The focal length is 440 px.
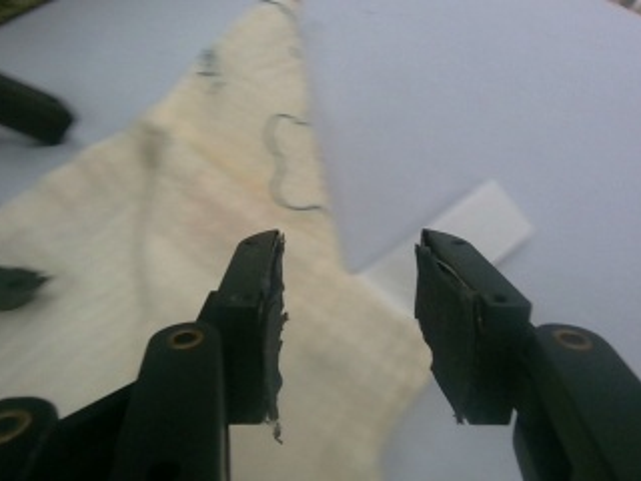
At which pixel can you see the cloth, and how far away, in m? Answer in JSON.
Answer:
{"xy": [169, 249], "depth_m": 0.184}

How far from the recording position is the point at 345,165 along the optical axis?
0.21m

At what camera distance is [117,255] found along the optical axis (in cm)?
18.1

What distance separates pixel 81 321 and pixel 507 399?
156mm

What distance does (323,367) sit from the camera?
16.6 centimetres

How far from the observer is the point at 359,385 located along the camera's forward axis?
16.4cm

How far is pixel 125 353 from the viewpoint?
163 millimetres

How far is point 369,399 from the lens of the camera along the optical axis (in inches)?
6.37

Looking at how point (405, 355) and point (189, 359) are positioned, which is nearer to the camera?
point (189, 359)

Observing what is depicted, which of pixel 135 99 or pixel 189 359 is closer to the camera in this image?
pixel 189 359

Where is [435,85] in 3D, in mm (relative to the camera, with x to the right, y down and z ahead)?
(64, -86, 242)

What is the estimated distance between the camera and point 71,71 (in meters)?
0.23

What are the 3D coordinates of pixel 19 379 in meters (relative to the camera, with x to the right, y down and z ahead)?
(-0.110, 0.051, 0.156)

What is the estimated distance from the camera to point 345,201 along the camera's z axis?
0.20m

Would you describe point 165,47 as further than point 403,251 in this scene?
Yes

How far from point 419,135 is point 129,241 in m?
0.15

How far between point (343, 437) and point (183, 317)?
2.98 inches

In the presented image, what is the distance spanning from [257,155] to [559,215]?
0.483 feet
